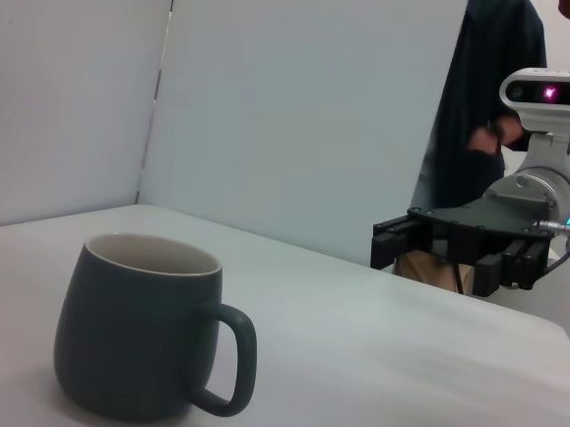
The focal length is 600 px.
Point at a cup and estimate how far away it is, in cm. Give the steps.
Location: (142, 314)
Edge pixels: (59, 323), (255, 334)
Size in pixels = √((255 - 59)² + (334 - 323)²) = 196 px
Real size ≈ 11.1 cm
Depth = focal length · real size / size in pixels = 600 · 11.1 / 196 = 34.0 cm
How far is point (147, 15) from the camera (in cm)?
82.2
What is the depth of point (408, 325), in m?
0.613
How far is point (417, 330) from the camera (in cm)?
60.5
